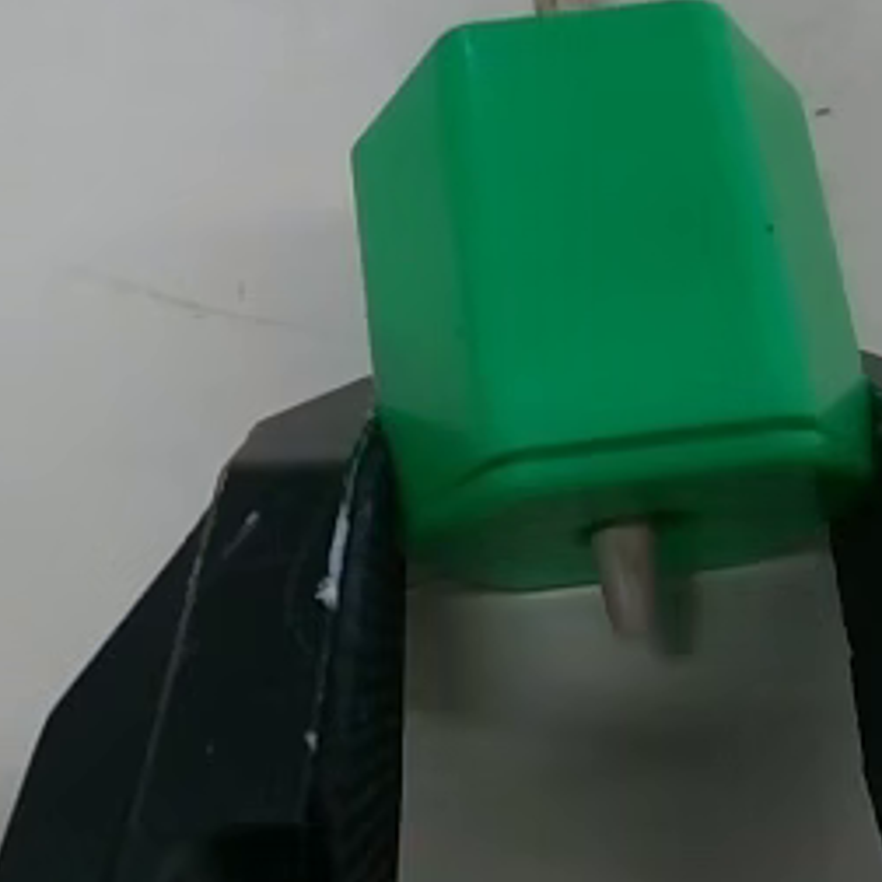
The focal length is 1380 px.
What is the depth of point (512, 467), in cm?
7.6
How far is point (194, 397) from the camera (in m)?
0.106
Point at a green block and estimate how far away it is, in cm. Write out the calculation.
Pixel: (593, 215)
Opposite edges: (368, 323), (837, 266)
Apparent size = √((837 - 368)² + (323 - 266)²) = 472 px
Real size ≈ 3.0 cm
Depth = focal length × real size / apparent size = 1380 × 3.0 / 472 = 8.8 cm
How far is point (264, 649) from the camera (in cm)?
6.6
